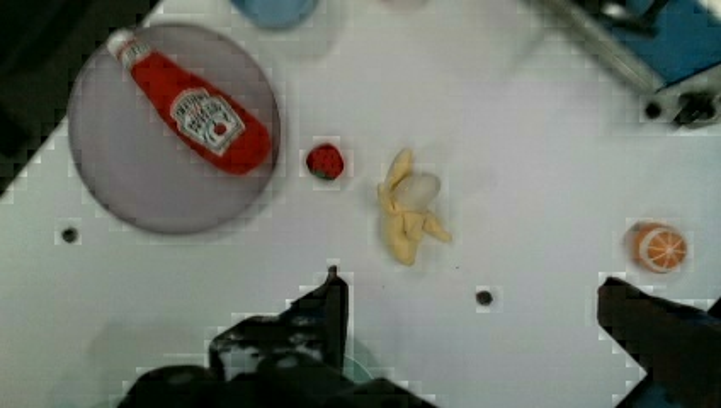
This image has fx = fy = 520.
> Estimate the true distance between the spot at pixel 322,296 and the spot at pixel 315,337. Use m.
0.024 meters
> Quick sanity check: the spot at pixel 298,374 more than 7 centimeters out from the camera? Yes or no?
Yes
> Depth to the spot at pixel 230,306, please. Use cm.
54.0 centimeters
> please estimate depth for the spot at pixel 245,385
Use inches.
4.0 inches
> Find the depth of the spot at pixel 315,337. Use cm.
11.4 centimeters
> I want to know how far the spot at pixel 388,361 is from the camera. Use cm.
54.0 centimeters
